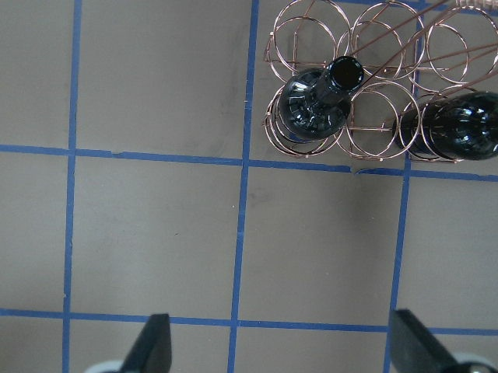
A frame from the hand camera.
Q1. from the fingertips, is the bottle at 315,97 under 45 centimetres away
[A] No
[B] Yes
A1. B

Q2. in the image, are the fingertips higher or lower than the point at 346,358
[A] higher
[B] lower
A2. A

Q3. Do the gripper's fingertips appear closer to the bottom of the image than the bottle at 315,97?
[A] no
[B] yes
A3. B

